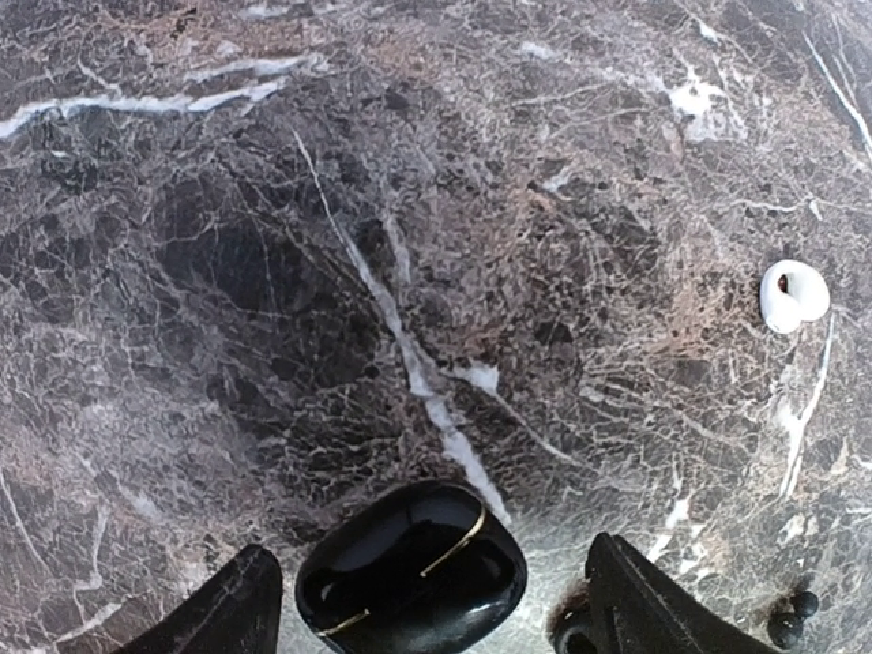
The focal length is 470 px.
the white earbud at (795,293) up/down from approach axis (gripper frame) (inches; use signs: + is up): 2.0
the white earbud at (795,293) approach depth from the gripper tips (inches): 2.0
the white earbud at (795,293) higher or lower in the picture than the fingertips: higher
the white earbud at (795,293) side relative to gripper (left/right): right
